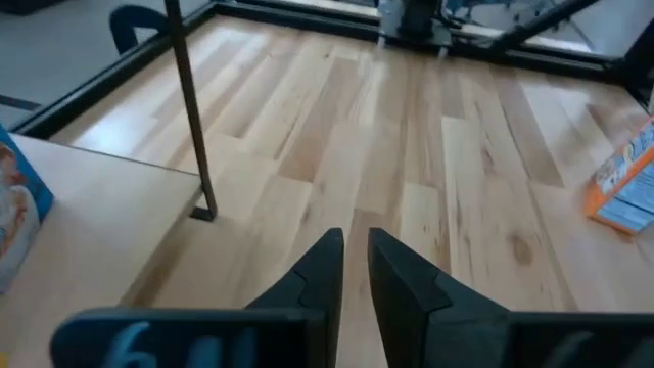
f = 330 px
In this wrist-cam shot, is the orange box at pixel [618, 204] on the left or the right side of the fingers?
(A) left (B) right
B
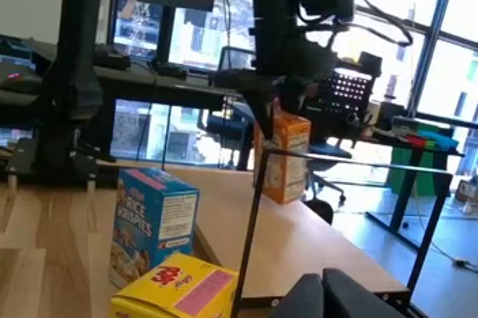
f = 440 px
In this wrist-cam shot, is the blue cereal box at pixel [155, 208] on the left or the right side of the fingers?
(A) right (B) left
B
